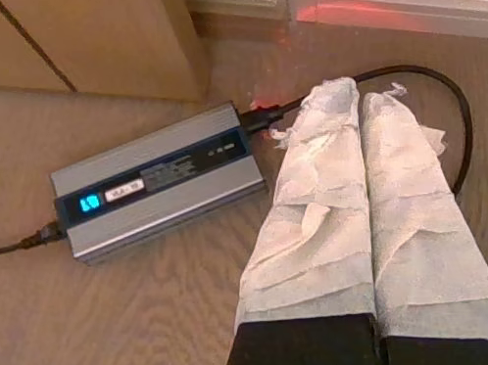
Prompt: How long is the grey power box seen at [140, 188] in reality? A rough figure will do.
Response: approx. 9 inches

